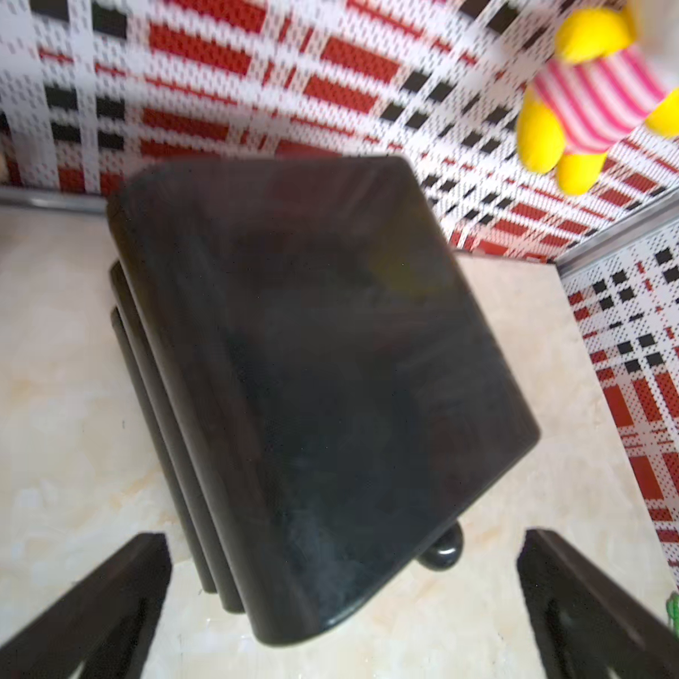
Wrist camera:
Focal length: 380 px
(1) Estimate the gripper-frame move that brings the fingertips to the round black knob located at (433, 562). Measure in centimeters.
Solution: 4.7 to the right, 9.5 down, 6.1 forward
